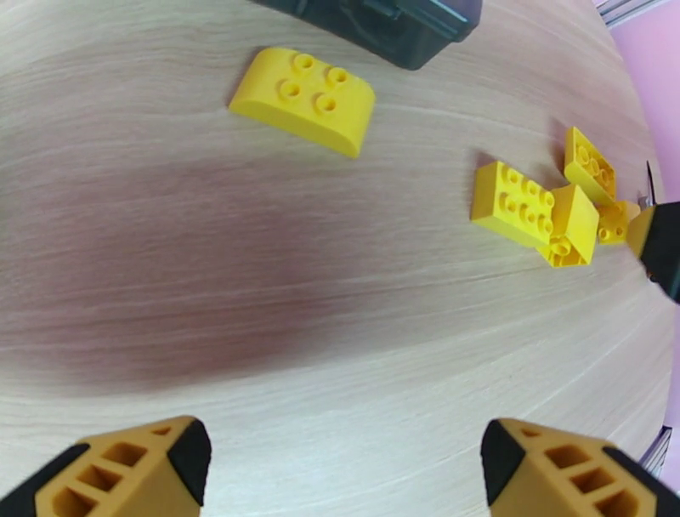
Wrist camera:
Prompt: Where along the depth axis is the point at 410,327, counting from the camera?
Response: 16.5cm or so.

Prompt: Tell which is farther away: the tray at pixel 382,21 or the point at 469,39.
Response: The point at 469,39, it's more distant.

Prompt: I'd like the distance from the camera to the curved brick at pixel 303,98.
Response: About 13.5cm from the camera.

